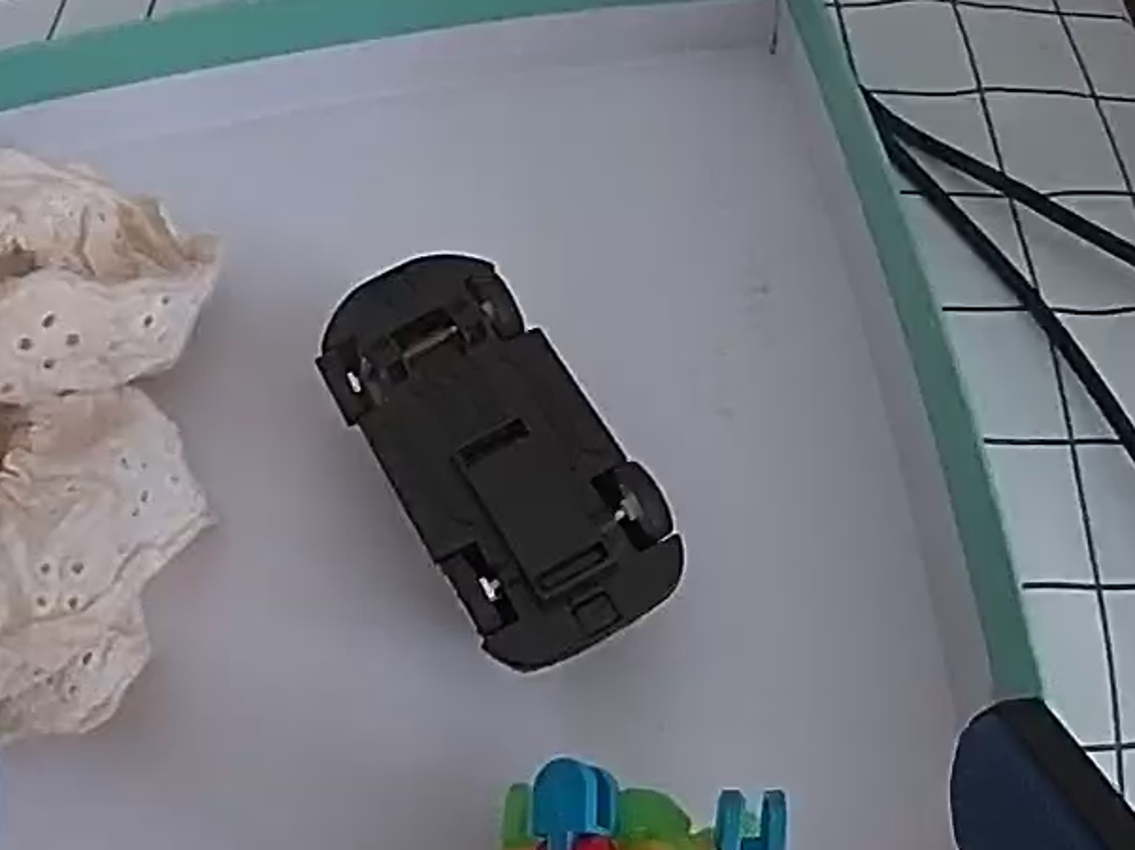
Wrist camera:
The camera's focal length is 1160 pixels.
### Quick check: width of the black toy car seen at (530, 507), in inches?
1.3 inches

